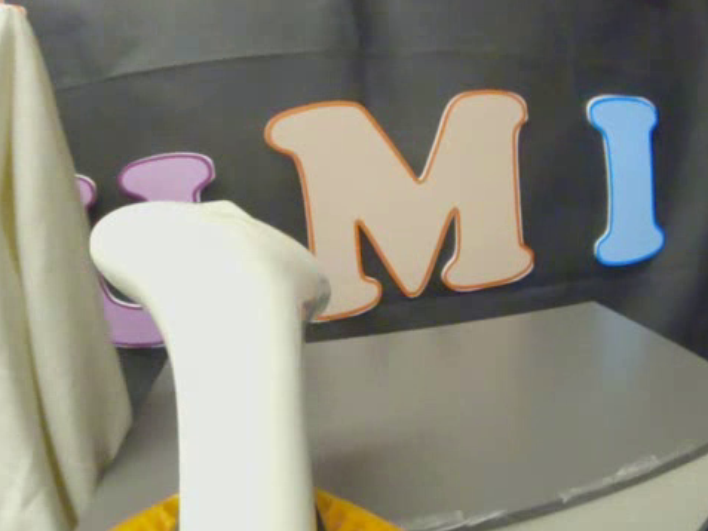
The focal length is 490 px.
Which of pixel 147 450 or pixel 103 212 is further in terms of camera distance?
pixel 103 212

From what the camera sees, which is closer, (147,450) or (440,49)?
(147,450)

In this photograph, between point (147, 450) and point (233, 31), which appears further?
point (233, 31)

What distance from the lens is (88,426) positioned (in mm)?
275

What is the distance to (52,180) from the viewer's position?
25.7 cm

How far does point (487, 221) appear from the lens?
0.669 meters

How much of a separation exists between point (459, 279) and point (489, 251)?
6.4cm

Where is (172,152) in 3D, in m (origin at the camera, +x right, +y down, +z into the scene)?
(-0.220, -0.168, 0.565)

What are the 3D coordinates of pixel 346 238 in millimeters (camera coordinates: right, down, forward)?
(-9, -41, 638)

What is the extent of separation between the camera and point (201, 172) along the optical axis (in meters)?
0.572

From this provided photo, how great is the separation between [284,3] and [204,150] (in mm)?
254

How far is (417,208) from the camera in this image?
64.4cm

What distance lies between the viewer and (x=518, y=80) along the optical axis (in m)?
0.625

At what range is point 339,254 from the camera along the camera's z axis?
642 mm

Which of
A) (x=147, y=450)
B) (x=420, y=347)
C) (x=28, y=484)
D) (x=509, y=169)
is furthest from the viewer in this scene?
(x=509, y=169)

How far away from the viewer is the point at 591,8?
62.2 centimetres

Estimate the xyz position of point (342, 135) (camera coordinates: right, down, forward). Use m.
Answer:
(-0.010, -0.189, 0.599)

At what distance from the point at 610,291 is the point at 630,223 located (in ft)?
0.438

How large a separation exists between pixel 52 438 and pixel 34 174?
0.196m

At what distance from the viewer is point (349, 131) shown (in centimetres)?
60.0

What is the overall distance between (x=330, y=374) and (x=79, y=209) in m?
0.274

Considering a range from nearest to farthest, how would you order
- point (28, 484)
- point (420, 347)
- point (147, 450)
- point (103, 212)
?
point (28, 484) < point (147, 450) < point (420, 347) < point (103, 212)

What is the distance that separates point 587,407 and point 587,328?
185 mm
